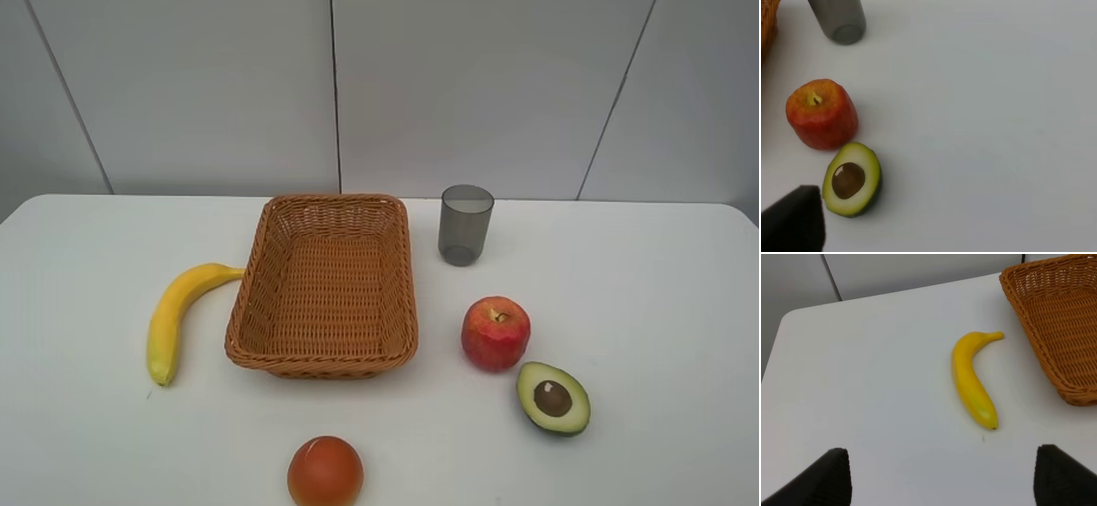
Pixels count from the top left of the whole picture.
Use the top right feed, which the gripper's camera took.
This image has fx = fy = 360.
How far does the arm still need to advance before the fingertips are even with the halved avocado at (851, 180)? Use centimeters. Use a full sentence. Along the gripper's pointing direction, the halved avocado at (851, 180) lies ahead of the fingertips by 21.4 cm.
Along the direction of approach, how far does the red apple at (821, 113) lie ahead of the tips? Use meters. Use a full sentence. The approach-axis offset between the TCP and the red apple at (821, 113) is 0.264 m.
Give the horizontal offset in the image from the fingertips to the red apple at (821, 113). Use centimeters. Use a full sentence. Compared with the fingertips, the red apple at (821, 113) sits off to the side by 14.5 cm to the left.
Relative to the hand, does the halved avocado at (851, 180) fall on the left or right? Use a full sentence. To reach the halved avocado at (851, 180), the hand has to go left.
